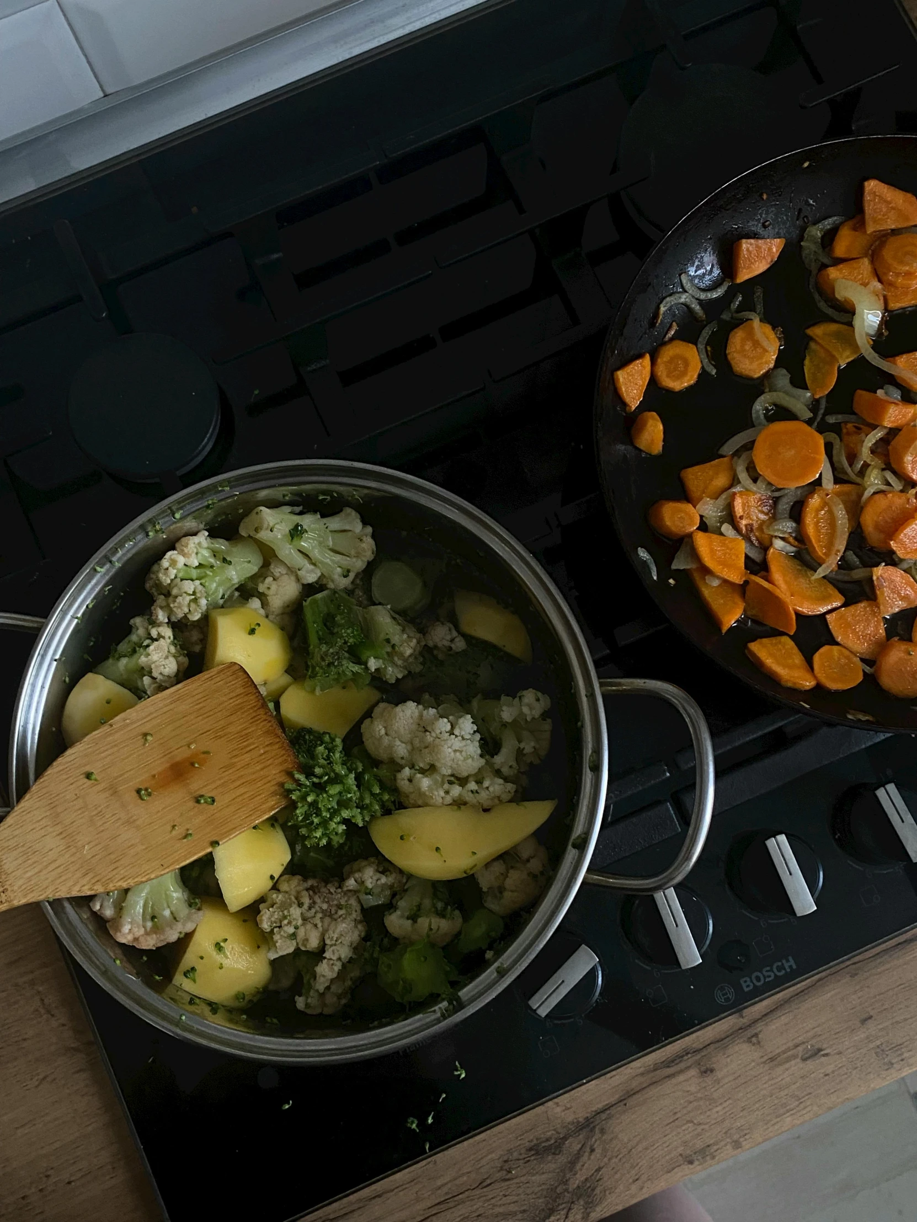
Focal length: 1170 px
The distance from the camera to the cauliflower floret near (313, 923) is 0.496 metres.
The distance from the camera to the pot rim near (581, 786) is 0.480 metres.
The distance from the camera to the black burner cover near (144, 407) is 0.515 metres.
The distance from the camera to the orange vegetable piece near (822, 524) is 0.562 metres.
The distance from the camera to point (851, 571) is 0.559 metres.
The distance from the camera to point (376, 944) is 0.509 metres.
